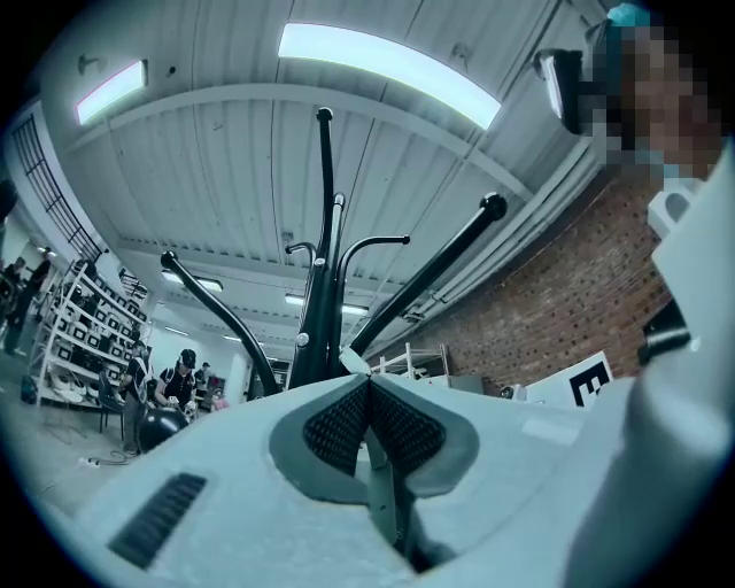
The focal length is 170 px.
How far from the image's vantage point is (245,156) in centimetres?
107.6

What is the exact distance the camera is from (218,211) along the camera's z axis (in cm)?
148.2

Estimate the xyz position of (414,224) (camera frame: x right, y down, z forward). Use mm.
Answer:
(482, -684, 1747)

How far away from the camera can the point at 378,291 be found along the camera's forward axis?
7.802 feet

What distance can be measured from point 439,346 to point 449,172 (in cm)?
238.7

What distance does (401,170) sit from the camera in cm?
128.3

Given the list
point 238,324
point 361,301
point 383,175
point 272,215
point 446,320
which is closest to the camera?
point 238,324

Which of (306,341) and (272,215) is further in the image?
(272,215)

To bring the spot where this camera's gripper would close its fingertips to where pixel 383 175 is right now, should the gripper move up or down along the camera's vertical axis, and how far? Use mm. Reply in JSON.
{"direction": "up", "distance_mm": 1023}

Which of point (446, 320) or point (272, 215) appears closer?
point (272, 215)

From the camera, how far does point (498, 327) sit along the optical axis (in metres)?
1.680

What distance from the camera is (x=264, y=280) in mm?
2222

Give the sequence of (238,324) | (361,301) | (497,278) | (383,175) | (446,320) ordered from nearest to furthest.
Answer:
(238,324), (383,175), (497,278), (446,320), (361,301)

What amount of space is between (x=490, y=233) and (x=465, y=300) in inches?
37.68

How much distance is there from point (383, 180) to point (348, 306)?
5.496ft

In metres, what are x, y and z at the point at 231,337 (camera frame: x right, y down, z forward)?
(-3.653, 1.288, 3.850)

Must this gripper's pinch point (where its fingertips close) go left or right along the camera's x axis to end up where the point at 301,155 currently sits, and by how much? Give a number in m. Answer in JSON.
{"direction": "left", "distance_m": 0.550}

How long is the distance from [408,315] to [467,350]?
3.525ft

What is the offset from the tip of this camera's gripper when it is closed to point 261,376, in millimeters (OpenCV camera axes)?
(-108, 28, 27)

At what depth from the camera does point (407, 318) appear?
2.913 metres

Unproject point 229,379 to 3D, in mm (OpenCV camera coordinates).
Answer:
(-3562, 2325, 3444)

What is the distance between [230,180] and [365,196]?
4.333 ft

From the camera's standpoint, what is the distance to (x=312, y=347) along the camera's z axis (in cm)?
15.1

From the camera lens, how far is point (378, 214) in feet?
5.427

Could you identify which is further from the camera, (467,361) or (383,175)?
(467,361)

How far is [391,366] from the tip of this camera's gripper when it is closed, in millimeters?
2988

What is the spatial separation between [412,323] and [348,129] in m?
2.890
